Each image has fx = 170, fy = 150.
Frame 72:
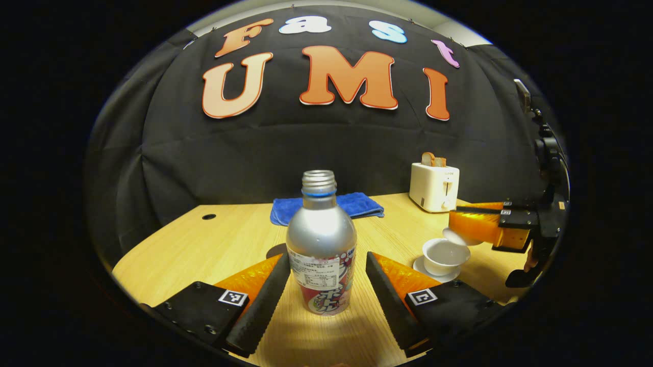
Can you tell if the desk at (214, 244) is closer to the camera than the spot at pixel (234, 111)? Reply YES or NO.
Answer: YES
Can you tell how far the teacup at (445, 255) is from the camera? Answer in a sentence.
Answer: The z-distance from the camera to the teacup at (445, 255) is 7.5 inches.
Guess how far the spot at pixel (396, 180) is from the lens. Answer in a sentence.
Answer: From the viewpoint of this photo, the spot at pixel (396, 180) is 24.1 inches away.
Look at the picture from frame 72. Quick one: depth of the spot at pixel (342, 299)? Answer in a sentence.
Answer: Along the camera's viewing axis, the spot at pixel (342, 299) is 5.2 inches out.
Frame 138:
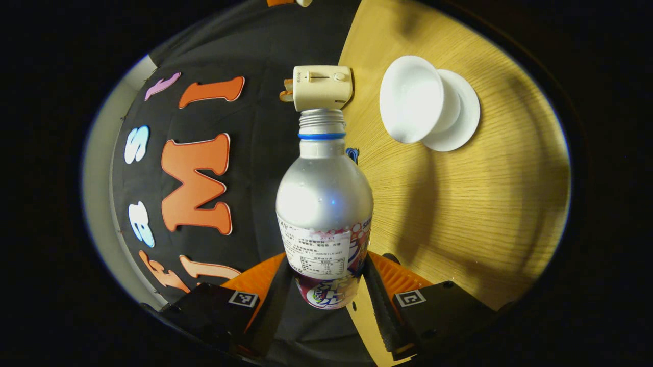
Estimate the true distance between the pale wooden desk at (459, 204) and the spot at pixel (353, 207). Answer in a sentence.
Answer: Measured point to point, the pale wooden desk at (459, 204) and the spot at pixel (353, 207) are 4.6 inches apart.
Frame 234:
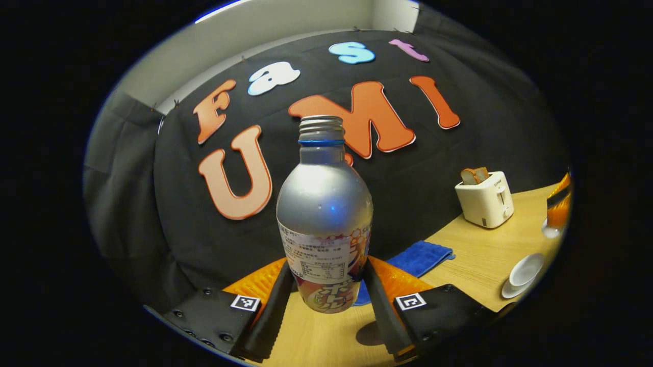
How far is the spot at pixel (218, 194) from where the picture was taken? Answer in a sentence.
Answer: The camera is separated from the spot at pixel (218, 194) by 18.1 inches.
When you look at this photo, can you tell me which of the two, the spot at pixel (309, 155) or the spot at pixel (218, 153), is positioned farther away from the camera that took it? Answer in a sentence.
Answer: Out of the spot at pixel (309, 155) and the spot at pixel (218, 153), the one further from the camera is the spot at pixel (218, 153).
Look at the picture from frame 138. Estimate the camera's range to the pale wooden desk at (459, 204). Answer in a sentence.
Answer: In camera coordinates, the pale wooden desk at (459, 204) has a depth of 4.6 inches.
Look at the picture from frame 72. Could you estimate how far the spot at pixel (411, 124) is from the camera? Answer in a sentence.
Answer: The spot at pixel (411, 124) lies at roughly 20.4 inches from the camera.
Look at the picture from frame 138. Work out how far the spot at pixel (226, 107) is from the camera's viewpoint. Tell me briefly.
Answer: The depth of the spot at pixel (226, 107) is 16.8 inches.
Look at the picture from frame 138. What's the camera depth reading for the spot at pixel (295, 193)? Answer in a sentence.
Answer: Seen from the camera, the spot at pixel (295, 193) lies at a depth of 3.3 inches.
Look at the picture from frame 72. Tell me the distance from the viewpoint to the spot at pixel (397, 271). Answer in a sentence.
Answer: The estimated depth of the spot at pixel (397, 271) from the camera is 4.0 inches.
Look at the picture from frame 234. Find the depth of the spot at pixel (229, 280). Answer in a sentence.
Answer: The camera is separated from the spot at pixel (229, 280) by 17.3 inches.
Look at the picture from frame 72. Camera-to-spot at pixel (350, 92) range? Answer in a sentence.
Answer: Relative to the camera, the spot at pixel (350, 92) sits at a depth of 18.3 inches.
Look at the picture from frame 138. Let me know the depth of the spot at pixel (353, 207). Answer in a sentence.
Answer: As far as I can tell, the spot at pixel (353, 207) is 3.3 inches from the camera.
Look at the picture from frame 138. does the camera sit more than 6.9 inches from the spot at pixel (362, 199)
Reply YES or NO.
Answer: NO
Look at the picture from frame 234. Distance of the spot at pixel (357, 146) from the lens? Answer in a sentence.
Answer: The z-distance from the camera to the spot at pixel (357, 146) is 17.9 inches.
